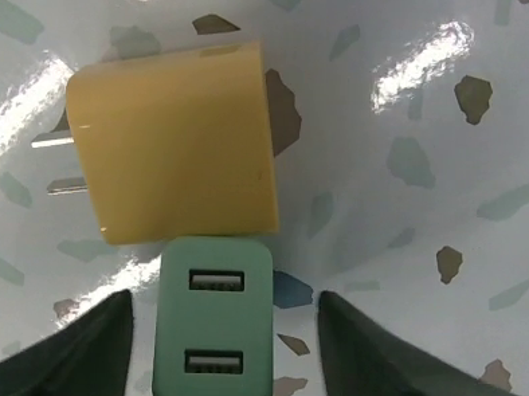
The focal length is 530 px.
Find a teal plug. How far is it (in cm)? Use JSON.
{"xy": [214, 310], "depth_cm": 11.6}
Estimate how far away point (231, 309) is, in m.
0.12
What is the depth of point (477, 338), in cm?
16.8
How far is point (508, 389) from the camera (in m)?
0.18
